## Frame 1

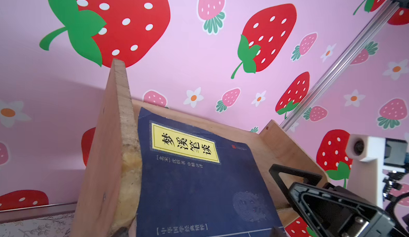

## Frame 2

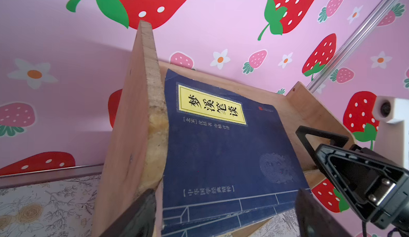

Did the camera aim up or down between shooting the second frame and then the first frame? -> up
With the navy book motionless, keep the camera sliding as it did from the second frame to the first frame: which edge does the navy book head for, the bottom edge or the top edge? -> the bottom edge
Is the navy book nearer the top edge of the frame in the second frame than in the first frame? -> yes
